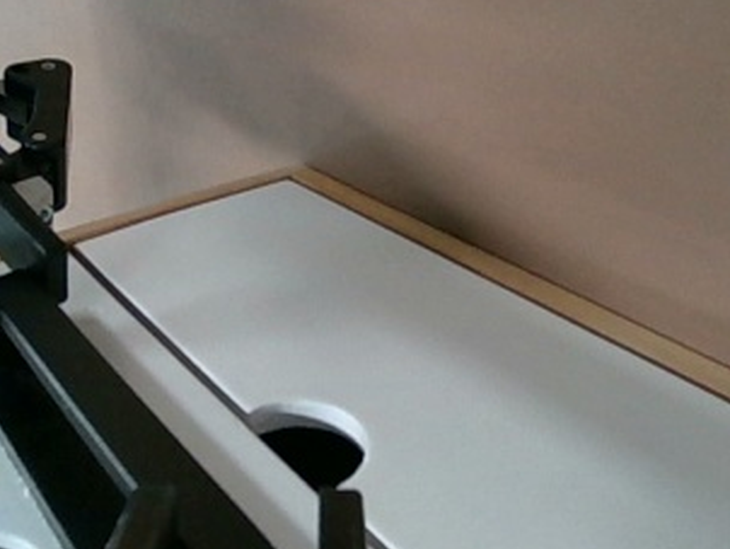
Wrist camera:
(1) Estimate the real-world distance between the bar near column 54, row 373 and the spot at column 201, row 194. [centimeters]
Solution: 19 cm
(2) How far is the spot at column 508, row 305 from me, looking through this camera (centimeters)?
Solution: 28 cm
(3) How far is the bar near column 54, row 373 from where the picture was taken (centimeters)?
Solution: 20 cm
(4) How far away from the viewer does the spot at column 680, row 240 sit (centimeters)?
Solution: 25 cm
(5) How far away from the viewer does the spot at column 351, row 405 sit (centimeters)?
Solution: 24 cm
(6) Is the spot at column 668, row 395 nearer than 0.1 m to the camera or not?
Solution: nope
